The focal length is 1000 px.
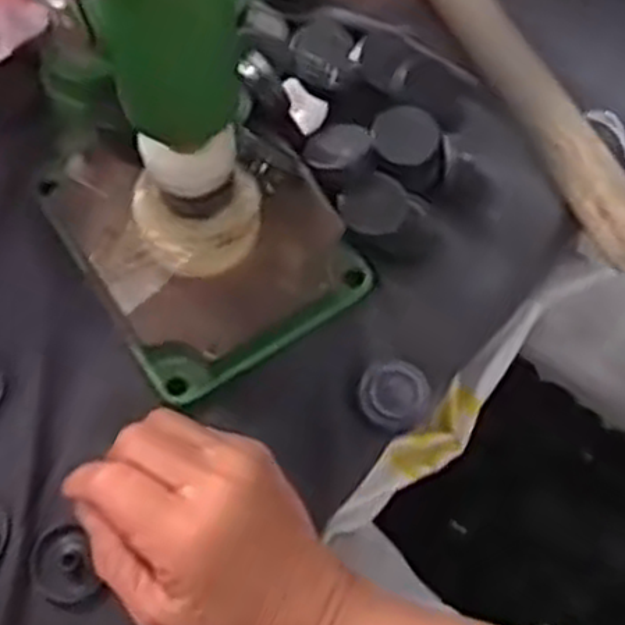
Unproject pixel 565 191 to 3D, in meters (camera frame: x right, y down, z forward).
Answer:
(0.125, -0.060, 0.496)

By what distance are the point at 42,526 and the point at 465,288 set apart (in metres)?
0.230

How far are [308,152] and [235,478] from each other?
175mm

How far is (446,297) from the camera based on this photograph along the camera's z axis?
1.616 ft

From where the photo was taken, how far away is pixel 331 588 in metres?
0.410

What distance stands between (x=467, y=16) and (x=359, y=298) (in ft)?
0.526

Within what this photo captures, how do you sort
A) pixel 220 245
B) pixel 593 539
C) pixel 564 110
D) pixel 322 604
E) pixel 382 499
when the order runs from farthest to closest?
pixel 593 539
pixel 382 499
pixel 564 110
pixel 220 245
pixel 322 604

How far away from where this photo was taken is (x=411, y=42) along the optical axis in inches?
20.60

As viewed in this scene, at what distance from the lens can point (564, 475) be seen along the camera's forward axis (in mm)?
725

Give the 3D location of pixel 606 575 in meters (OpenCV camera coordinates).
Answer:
(0.202, 0.181, 0.698)

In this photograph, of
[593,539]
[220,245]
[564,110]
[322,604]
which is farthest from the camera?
[593,539]

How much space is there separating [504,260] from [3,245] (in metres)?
0.247

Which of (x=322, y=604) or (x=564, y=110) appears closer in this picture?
(x=322, y=604)

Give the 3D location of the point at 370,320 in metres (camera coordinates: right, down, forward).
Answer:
(0.028, 0.004, 0.483)

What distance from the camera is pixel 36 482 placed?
0.445 metres

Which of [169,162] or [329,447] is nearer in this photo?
[169,162]

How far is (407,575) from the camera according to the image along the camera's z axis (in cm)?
55.9

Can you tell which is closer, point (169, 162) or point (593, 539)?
point (169, 162)

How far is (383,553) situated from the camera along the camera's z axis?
22.63 inches

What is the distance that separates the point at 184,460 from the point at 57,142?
7.40 inches

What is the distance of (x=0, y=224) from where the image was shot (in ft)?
1.587

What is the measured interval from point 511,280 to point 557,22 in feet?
0.509

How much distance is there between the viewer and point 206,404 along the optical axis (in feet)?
1.553
